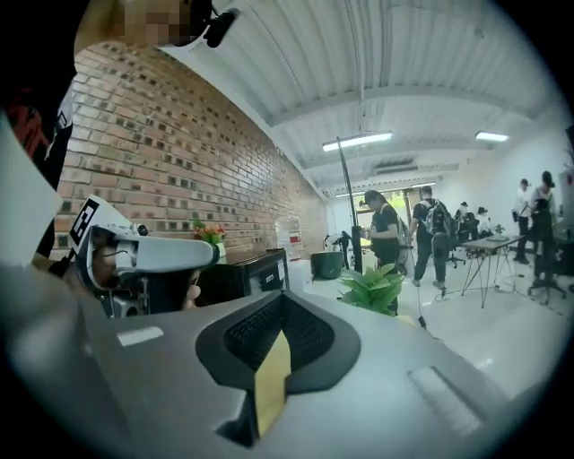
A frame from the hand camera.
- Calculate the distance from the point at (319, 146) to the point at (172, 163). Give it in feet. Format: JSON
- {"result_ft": 9.4}
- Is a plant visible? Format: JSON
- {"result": true}
